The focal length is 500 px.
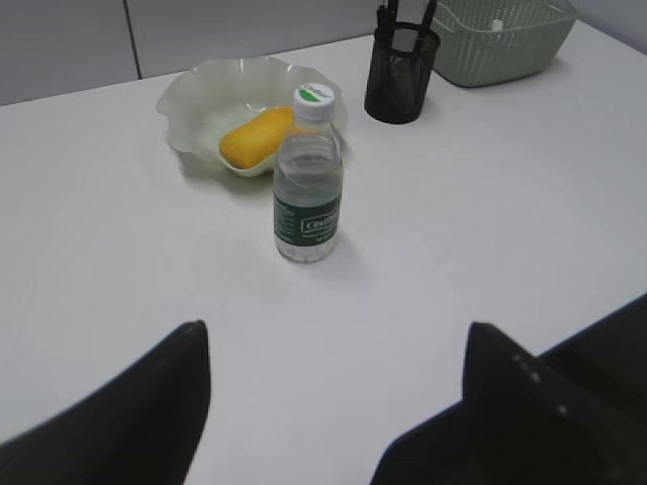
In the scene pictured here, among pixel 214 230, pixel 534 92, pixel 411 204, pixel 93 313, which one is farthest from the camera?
pixel 534 92

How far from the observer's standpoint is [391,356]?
40.5 cm

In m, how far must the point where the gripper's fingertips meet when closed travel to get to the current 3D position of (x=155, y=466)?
0.046

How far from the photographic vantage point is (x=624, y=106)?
710mm

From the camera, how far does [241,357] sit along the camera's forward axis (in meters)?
0.396

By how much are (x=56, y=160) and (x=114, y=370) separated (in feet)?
0.924

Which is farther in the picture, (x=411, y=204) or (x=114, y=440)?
(x=411, y=204)

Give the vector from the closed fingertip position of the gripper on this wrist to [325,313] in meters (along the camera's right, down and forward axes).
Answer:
(-0.001, 0.046, 0.309)

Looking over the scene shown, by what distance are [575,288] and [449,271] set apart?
118 mm

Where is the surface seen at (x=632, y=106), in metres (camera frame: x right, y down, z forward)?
(0.438, -0.167, 0.711)

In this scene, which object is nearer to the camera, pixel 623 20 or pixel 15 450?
pixel 15 450

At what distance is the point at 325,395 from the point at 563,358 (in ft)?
0.680

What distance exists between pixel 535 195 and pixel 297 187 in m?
0.304

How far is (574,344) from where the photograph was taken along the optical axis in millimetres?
431

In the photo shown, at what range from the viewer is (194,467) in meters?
0.337

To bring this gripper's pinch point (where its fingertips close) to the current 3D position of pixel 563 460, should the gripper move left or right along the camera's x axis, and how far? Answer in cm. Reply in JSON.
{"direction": "right", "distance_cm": 3.2}

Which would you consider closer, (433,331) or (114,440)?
(114,440)

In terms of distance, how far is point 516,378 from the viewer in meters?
0.090

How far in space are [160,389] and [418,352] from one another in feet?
1.132

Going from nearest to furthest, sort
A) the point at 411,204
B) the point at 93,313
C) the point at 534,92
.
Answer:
the point at 93,313
the point at 411,204
the point at 534,92

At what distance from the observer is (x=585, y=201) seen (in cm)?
55.9

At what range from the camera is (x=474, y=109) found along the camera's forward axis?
681 millimetres

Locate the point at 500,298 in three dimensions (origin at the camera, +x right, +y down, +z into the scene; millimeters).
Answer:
(162, 68, 455)

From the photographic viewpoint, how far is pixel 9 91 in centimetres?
60.9

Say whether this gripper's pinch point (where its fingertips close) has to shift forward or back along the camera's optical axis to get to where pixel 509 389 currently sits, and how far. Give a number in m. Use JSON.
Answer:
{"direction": "back", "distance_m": 0.028}

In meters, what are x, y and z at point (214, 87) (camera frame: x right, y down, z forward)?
(-0.134, -0.170, 0.617)

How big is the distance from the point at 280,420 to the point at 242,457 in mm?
35
